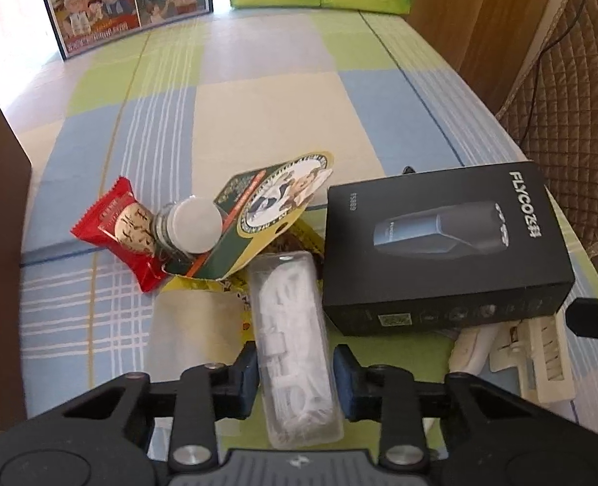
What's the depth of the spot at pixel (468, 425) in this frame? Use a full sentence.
The estimated depth of the spot at pixel (468, 425) from the camera is 6cm.

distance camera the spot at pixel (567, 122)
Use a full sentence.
The spot at pixel (567, 122) appears at a camera distance of 56cm.

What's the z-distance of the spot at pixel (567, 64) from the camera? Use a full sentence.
The spot at pixel (567, 64) lies at roughly 52cm from the camera.

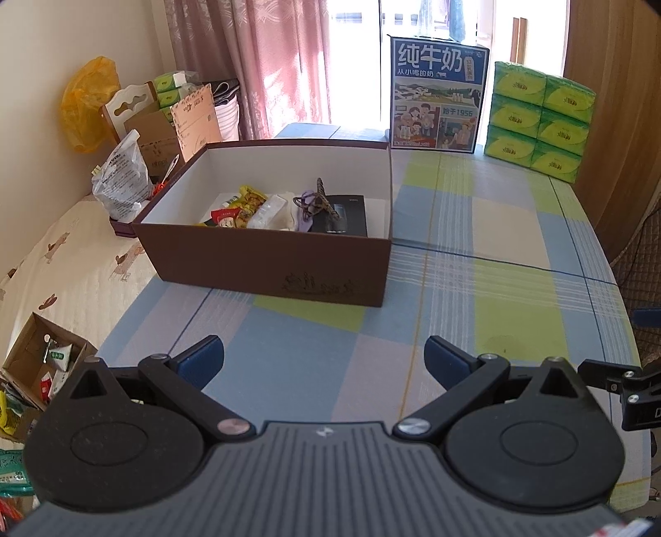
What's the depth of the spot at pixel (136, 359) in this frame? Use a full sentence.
The estimated depth of the spot at pixel (136, 359) from the camera is 34cm.

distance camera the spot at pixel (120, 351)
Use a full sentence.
The spot at pixel (120, 351) appears at a camera distance of 34cm.

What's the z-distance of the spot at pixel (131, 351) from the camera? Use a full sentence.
The spot at pixel (131, 351) lies at roughly 35cm from the camera.

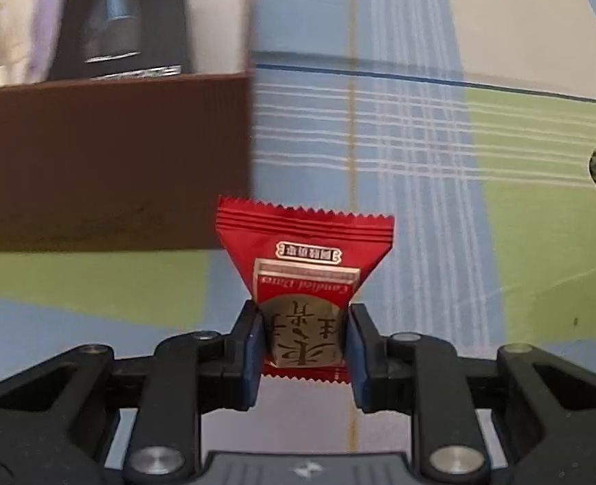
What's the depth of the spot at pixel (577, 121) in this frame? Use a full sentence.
The estimated depth of the spot at pixel (577, 121) from the camera is 30cm.

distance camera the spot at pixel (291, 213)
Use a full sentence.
The spot at pixel (291, 213) appears at a camera distance of 13cm.

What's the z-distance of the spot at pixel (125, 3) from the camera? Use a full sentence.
The spot at pixel (125, 3) lies at roughly 26cm from the camera.

